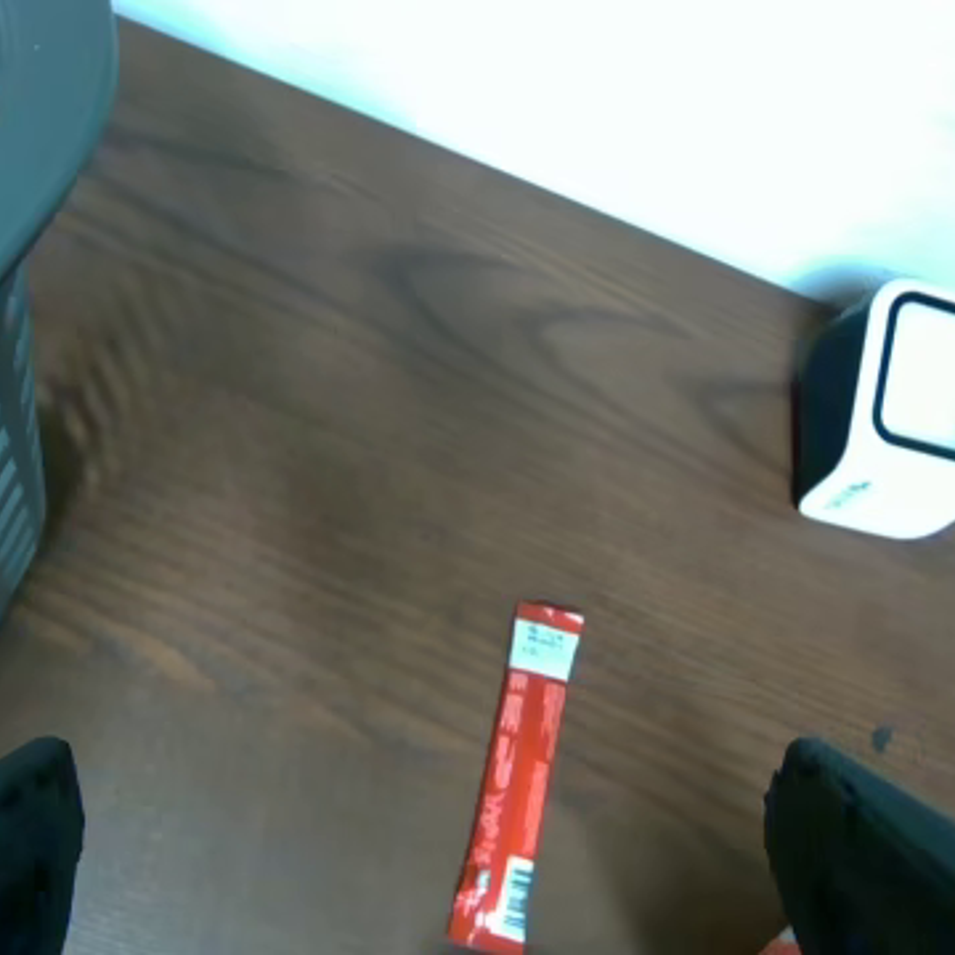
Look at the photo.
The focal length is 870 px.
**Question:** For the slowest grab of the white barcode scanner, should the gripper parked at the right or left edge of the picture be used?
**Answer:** Left.

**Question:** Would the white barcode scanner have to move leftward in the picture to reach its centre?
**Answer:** Yes.

